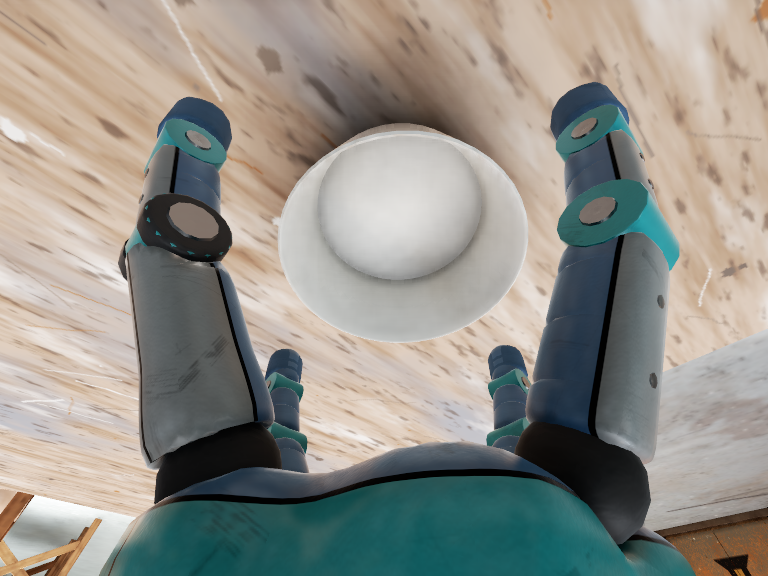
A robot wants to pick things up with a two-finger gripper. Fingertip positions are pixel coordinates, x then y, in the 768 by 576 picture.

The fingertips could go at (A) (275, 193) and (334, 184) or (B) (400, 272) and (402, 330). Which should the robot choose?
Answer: B

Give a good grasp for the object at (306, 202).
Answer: [[275, 238], [330, 235]]

